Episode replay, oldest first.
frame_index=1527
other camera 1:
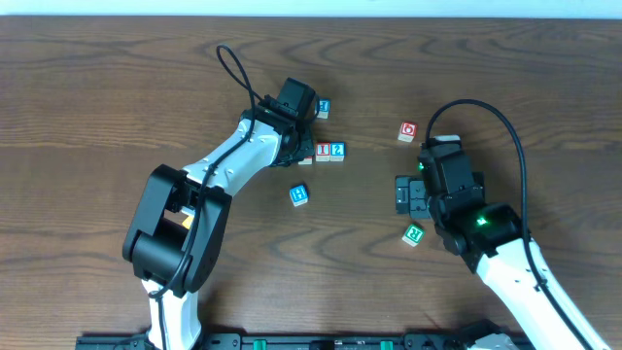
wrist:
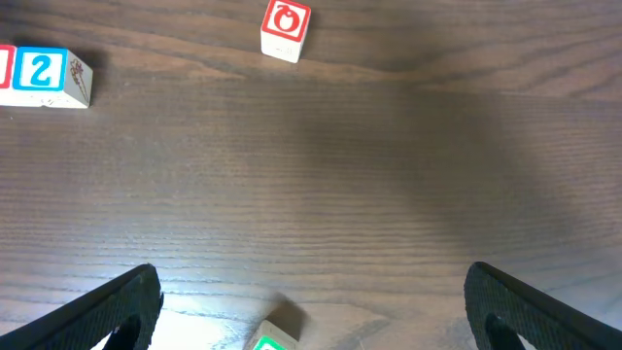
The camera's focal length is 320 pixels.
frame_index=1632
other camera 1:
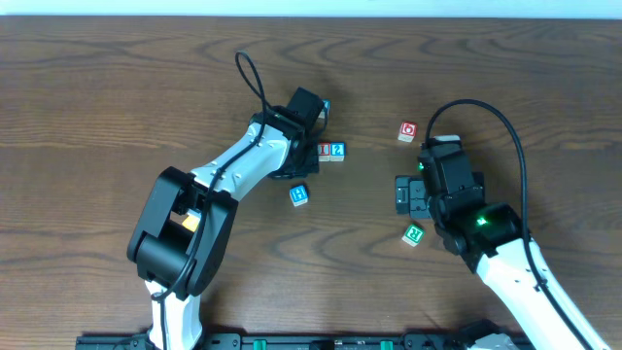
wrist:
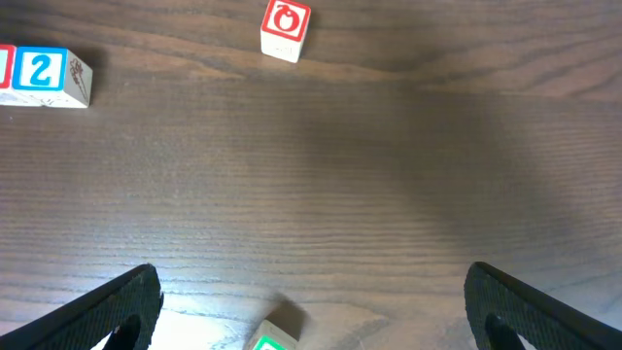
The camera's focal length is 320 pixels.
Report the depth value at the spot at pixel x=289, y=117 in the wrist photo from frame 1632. It's about 24.2 cm away.
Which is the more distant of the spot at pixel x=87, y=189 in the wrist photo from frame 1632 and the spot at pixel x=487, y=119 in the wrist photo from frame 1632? Probably the spot at pixel x=487, y=119 in the wrist photo from frame 1632.
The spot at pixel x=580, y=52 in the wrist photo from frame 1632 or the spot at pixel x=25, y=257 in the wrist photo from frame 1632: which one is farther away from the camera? The spot at pixel x=580, y=52 in the wrist photo from frame 1632 is farther.
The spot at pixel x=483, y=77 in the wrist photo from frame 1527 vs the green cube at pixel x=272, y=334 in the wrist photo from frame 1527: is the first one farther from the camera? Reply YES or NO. YES
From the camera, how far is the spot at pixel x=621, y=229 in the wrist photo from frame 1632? Roughly 26.1 cm from the viewpoint.
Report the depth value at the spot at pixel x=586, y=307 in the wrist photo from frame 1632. 24.8 cm, roughly.
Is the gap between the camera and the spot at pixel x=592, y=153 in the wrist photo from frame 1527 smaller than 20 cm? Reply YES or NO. NO
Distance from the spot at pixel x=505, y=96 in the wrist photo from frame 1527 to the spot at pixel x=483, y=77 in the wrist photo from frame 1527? That's roughly 2.5 cm.
